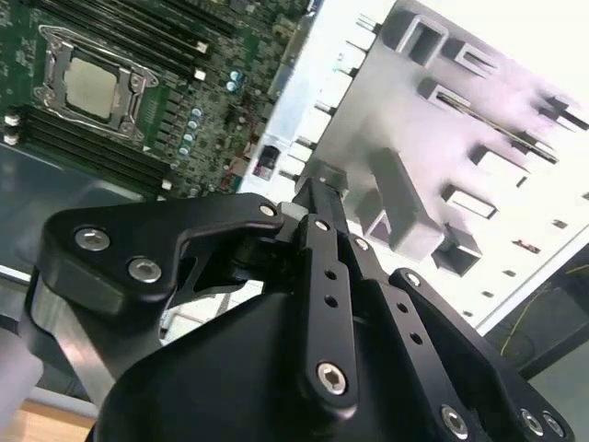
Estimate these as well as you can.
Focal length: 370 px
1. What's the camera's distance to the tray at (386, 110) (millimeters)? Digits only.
339
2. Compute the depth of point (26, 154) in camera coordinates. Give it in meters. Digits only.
0.355
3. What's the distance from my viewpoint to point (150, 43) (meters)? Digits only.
0.304
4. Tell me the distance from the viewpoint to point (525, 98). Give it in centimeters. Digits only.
32.8
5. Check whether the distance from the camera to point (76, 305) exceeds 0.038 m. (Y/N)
Y.
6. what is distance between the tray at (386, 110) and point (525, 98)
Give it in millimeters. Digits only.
124
